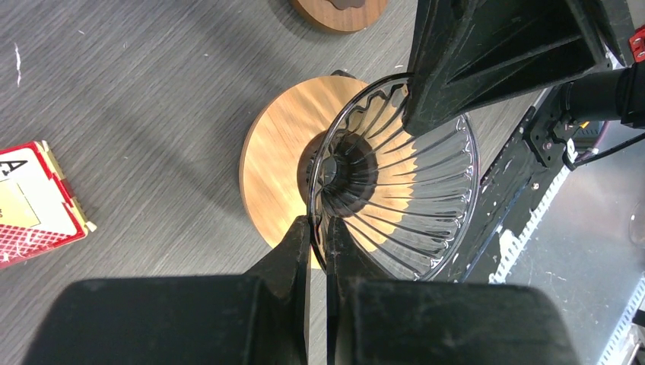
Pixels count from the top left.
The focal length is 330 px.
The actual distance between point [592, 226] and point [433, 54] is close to 573 millimeters.
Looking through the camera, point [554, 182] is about 460 millimeters away.
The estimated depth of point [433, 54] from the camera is 122 millimeters.
